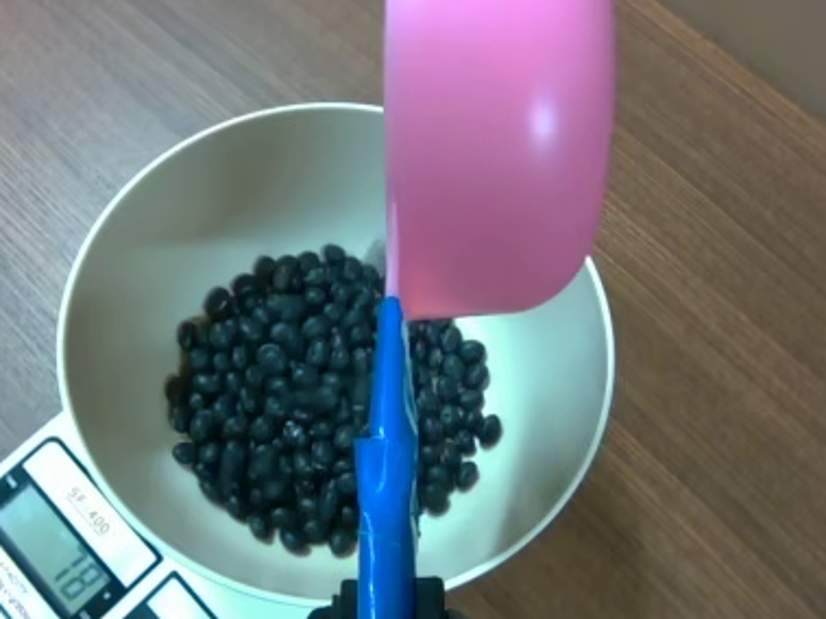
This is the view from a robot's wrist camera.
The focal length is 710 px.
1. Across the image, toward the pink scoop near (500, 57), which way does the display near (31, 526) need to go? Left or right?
right
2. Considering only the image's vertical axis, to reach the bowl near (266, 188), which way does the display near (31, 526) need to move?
up
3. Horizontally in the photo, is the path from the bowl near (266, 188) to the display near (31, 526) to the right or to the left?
left
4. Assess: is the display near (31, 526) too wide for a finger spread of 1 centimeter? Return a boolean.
true
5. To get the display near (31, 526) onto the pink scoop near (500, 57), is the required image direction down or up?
up
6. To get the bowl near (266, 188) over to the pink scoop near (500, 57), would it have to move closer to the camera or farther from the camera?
closer
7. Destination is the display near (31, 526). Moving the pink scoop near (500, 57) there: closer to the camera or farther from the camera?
farther
